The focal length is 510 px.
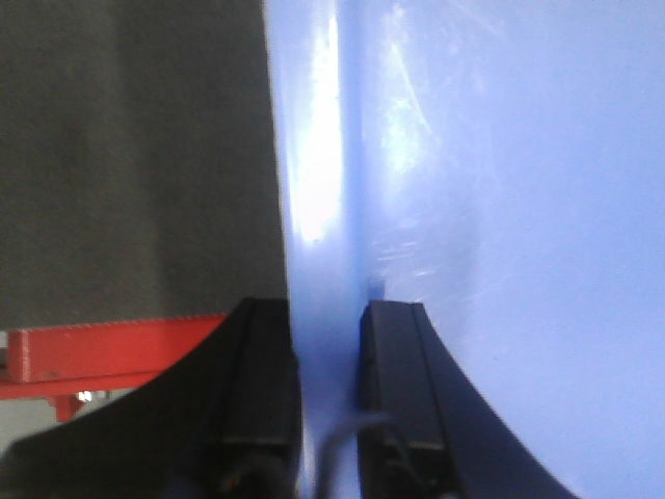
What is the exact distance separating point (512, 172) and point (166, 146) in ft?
0.623

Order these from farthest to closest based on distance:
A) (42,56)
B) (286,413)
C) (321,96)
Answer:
(42,56) → (321,96) → (286,413)

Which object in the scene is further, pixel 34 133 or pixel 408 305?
pixel 34 133

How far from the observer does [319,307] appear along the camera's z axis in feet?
0.330

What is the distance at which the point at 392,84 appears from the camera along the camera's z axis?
0.502 ft

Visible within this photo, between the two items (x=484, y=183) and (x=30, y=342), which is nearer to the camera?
(x=484, y=183)

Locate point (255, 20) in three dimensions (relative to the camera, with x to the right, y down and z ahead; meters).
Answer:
(-0.035, -0.112, 0.279)

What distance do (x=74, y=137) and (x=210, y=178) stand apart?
0.076 meters

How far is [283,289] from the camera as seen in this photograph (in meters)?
0.287

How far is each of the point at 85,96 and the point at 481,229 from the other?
0.224m

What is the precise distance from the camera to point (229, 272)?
28.6cm

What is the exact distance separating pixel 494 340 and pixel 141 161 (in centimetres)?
20.4

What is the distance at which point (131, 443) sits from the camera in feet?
0.207

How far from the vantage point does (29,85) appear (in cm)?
27.8

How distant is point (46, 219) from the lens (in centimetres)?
27.9

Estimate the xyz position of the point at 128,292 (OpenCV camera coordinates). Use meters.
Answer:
(-0.106, 0.037, 0.285)

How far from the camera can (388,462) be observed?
0.231 feet

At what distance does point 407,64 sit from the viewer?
6.03 inches

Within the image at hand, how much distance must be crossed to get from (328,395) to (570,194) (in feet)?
0.343

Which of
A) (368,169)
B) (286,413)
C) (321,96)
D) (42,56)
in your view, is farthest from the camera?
(42,56)

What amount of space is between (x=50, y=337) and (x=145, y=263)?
6.7 cm

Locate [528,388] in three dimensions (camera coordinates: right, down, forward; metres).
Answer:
(0.069, 0.054, 0.172)

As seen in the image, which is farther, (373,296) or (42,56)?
(42,56)
